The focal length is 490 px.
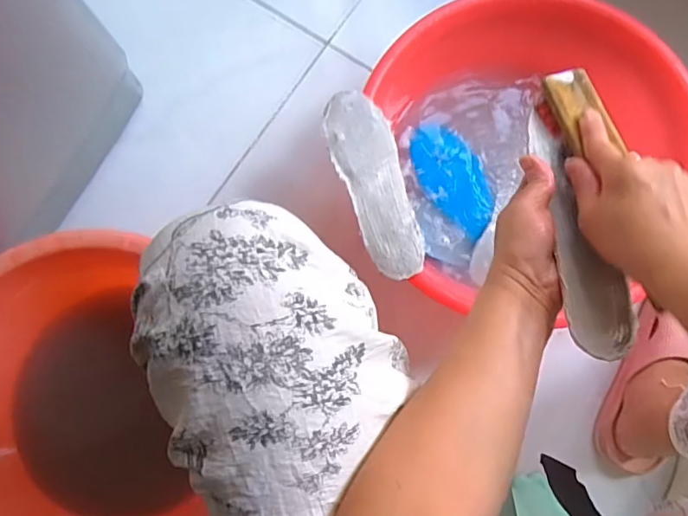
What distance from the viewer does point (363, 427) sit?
12.03 inches

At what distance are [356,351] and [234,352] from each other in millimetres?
79

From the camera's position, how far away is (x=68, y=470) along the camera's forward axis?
657mm

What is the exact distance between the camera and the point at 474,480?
293 millimetres

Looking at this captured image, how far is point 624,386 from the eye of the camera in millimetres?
653

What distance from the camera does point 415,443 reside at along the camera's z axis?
0.30 metres

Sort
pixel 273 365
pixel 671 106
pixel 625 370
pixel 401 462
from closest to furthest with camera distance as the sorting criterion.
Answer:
pixel 273 365 < pixel 401 462 < pixel 671 106 < pixel 625 370

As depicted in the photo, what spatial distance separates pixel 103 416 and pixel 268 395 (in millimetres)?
555

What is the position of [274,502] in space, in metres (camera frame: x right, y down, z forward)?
(-0.039, 0.137, 0.279)

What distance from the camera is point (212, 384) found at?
25.9 cm

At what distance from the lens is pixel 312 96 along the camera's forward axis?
0.77 m

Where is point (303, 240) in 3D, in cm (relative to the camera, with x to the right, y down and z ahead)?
(-2.4, -1.0, 28.8)

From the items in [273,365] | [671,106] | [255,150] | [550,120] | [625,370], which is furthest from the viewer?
[255,150]

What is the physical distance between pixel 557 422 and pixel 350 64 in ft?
1.97

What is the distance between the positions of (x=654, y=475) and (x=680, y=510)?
1.048 ft

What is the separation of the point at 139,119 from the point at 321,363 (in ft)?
2.09

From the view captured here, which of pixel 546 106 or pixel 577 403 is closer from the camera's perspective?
pixel 546 106

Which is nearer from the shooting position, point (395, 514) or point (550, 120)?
point (395, 514)

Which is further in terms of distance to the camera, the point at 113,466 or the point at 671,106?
the point at 113,466

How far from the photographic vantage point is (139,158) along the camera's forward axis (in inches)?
30.70

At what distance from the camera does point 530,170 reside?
15.73 inches

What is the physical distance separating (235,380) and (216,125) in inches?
26.81

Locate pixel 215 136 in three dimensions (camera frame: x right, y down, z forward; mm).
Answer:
(-220, -209, 852)
